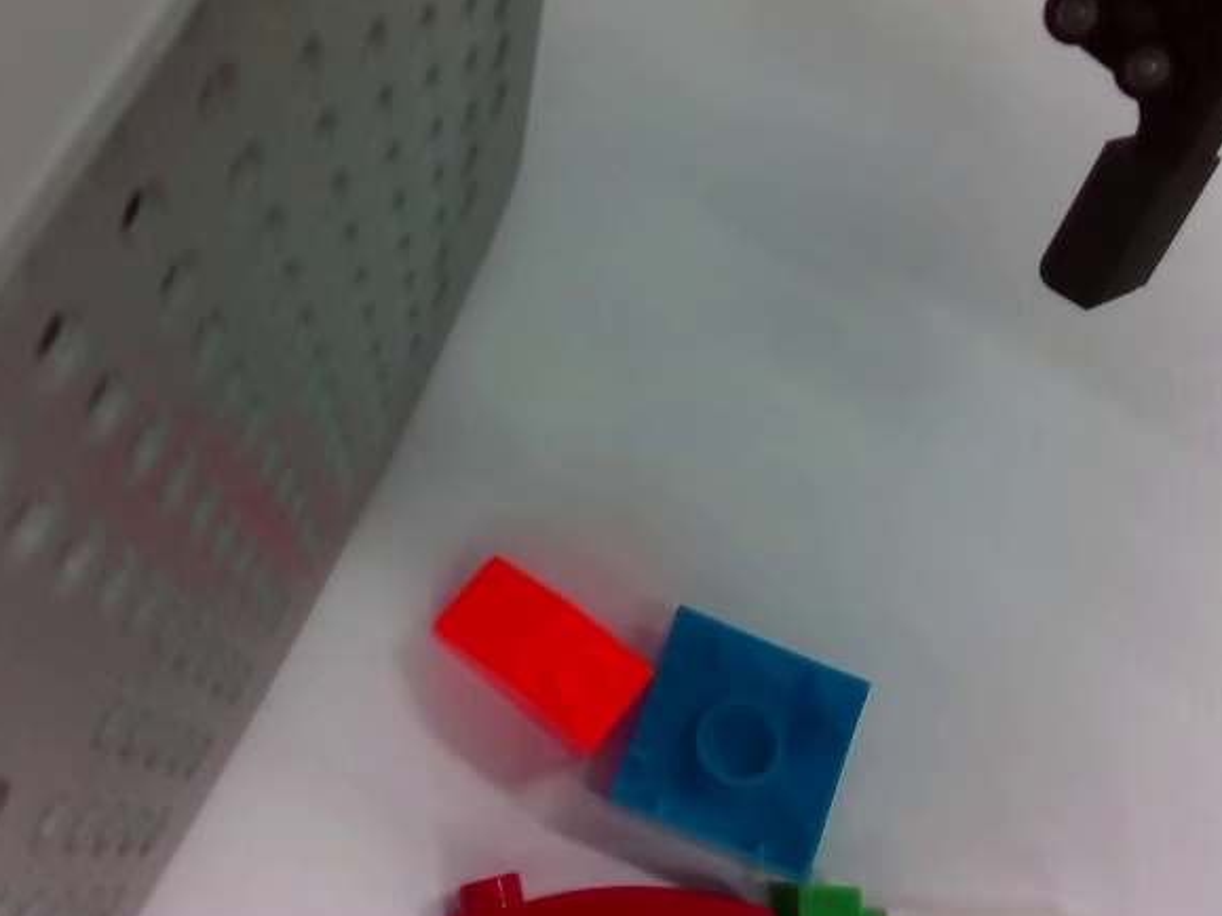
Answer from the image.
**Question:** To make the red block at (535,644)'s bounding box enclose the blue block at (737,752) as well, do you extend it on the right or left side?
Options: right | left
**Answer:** right

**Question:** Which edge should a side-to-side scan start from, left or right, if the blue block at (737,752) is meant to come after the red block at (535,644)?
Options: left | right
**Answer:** left

